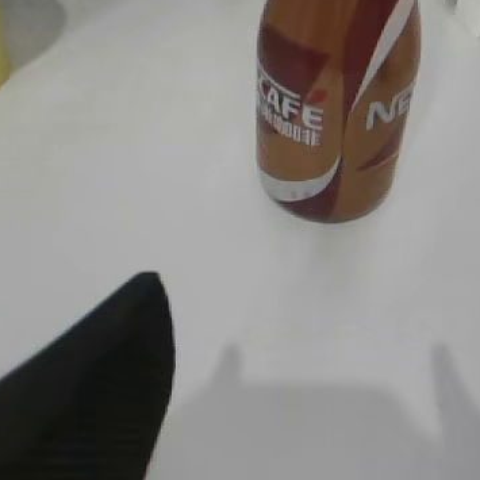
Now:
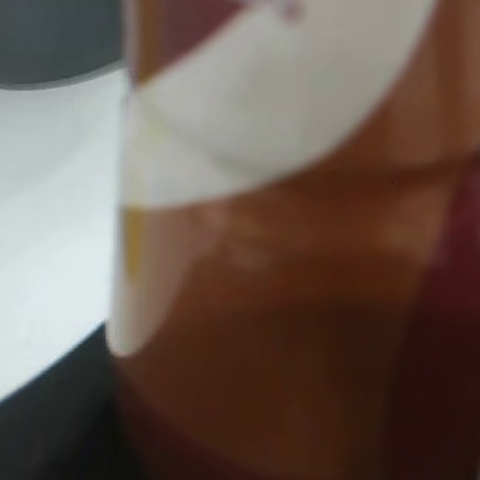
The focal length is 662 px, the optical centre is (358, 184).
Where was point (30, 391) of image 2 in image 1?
on the gripper
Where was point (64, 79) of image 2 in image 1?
out of view
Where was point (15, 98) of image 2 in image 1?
out of view
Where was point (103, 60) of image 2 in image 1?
out of view
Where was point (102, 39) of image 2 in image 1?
out of view
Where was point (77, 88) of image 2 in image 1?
out of view
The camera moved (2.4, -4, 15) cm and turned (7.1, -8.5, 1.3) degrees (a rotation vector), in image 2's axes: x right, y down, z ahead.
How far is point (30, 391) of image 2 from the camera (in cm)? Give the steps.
In image 1: it moves with the camera, so can't triangulate
Depth: about 8.2 cm
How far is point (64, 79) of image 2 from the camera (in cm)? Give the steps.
In image 1: out of view, so can't triangulate
Depth: about 23.7 cm
